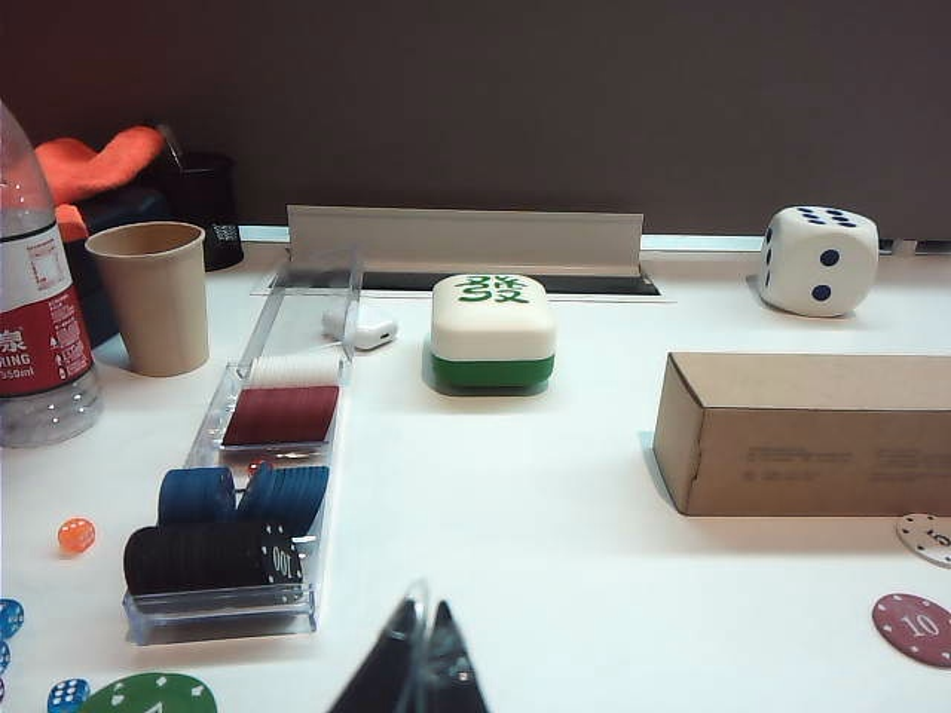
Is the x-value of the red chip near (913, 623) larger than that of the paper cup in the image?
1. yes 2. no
1.

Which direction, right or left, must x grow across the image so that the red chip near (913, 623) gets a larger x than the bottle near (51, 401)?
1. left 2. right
2.

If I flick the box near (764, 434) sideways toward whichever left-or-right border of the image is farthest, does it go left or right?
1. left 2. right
1.

